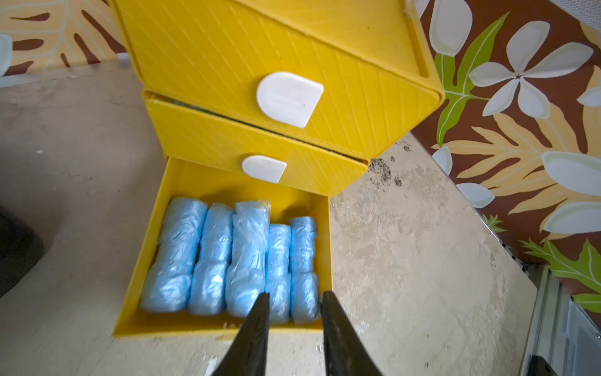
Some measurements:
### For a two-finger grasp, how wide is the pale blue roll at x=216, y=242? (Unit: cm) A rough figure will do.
3 cm or so.

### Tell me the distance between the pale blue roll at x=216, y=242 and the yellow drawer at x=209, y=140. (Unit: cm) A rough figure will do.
Looks like 11 cm.

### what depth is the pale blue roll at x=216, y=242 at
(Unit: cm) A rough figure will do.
23 cm or so.

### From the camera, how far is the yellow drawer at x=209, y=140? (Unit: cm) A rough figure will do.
About 18 cm.

